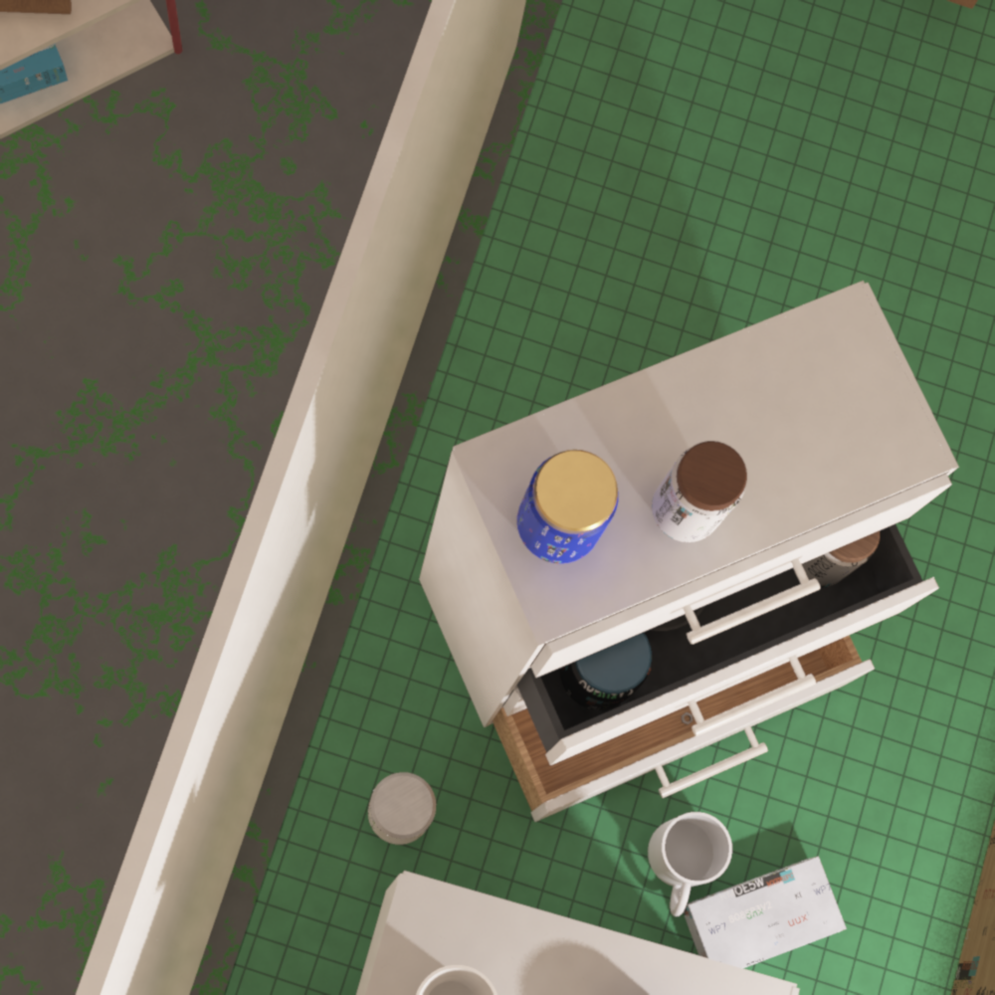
Is the jar near (608, 674) nearer to the camera than the point at (886, 100), or the other way round?
jar near (608, 674)

I'd like the distance from the camera to the point at (797, 399). Answer in cm. Digits only.
189

depth from camera for the point at (755, 740)
Answer in cm. Digits only.
235

